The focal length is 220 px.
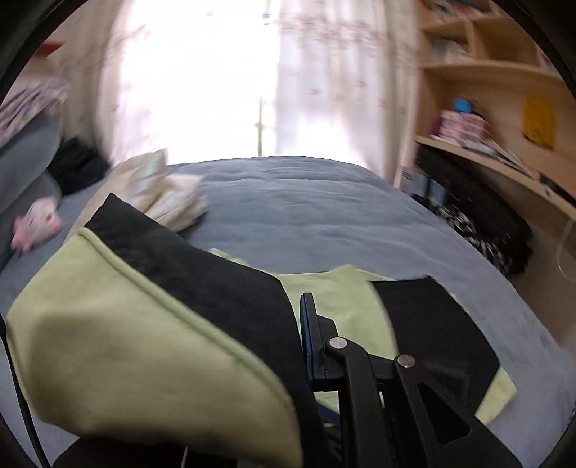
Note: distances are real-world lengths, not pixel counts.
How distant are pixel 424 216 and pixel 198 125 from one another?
113.4 cm

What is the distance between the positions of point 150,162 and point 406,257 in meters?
0.553

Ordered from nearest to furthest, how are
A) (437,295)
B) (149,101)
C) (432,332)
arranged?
(432,332) → (437,295) → (149,101)

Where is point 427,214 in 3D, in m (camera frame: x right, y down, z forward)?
(0.471, -0.099, 0.625)

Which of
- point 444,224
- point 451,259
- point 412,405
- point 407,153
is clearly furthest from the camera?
point 407,153

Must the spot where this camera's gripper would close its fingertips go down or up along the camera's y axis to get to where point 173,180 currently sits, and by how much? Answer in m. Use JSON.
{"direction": "up", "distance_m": 0.169}

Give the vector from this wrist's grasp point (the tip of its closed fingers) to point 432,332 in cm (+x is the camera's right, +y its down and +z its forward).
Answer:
(20.2, 8.7, 10.8)

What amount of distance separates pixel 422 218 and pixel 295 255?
458 mm

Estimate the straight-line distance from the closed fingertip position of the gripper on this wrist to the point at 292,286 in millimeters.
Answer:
189

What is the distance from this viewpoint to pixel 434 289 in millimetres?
308

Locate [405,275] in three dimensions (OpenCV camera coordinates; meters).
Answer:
(0.220, 0.058, 0.363)

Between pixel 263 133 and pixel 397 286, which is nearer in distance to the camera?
pixel 397 286

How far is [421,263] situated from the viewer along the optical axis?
39.7 centimetres

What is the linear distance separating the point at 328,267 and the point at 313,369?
312 mm

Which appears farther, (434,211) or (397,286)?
(434,211)

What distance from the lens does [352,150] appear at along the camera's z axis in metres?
1.127

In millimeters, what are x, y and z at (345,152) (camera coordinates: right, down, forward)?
(336, -521, 1147)

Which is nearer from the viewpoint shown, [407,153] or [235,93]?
[235,93]

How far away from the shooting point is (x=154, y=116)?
0.900 metres

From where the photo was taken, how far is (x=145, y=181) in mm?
330

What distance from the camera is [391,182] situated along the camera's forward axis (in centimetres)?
117.2

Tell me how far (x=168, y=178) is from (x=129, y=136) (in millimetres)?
950

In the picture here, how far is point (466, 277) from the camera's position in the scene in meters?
0.351

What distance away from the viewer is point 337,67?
0.879 m

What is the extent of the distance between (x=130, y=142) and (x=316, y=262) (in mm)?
1256

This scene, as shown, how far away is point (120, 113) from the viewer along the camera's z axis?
0.821 m

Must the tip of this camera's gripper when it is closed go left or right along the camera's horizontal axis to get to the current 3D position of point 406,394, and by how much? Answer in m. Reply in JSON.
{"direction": "right", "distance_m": 0.039}
